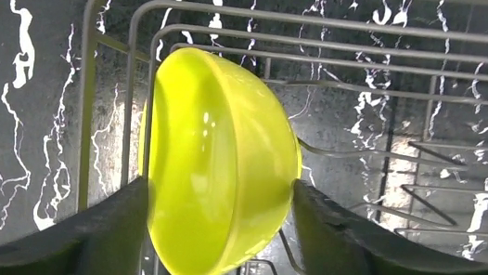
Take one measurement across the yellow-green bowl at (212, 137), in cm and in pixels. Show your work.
True size: about 9.0 cm
Edge pixels: (209, 53), (233, 269)
Apparent size = sqrt((233 - 209)^2 + (269 - 53)^2) = 217 px
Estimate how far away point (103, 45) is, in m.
0.244
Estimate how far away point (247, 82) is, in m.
0.151
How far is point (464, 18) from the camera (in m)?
0.249
